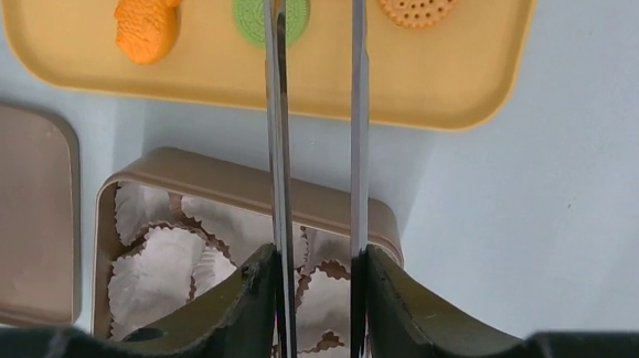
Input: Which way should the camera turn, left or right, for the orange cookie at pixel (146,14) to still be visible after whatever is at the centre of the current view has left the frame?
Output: Left.
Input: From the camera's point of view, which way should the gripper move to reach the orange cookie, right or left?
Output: Left.
